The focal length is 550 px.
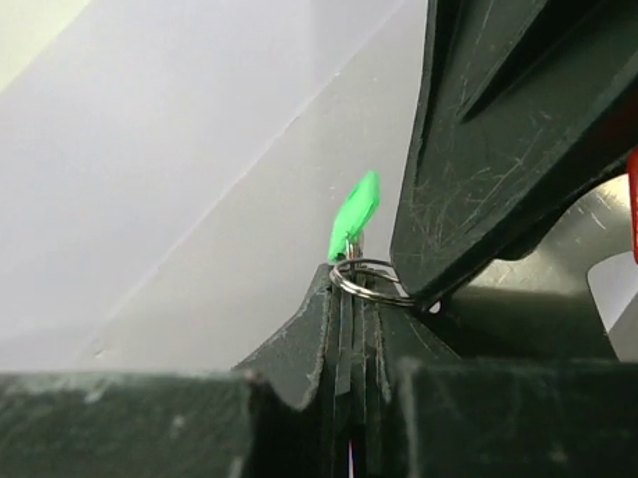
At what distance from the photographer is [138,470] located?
0.032 m

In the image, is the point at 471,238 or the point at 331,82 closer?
the point at 471,238

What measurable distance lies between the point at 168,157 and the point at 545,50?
76.9 centimetres

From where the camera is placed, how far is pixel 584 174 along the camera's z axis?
0.283 feet

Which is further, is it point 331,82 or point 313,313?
point 331,82

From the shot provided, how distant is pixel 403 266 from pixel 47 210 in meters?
0.795

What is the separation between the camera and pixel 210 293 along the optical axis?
0.802 metres

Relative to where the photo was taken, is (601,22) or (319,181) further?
(319,181)

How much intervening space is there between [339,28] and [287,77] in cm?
11.0

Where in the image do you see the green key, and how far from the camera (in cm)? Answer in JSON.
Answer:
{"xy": [353, 214], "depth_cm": 15.4}

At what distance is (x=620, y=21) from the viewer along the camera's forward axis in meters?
0.077

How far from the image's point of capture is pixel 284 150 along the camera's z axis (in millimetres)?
813

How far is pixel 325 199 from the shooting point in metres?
0.814

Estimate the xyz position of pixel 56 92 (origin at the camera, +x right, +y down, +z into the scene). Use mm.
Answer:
(-376, -212, 806)

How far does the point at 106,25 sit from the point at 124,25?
0.084 ft

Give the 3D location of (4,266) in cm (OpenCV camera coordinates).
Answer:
(-43.2, 3.6, 79.5)

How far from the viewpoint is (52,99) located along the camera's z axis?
0.805 meters

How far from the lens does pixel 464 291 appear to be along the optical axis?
0.396ft
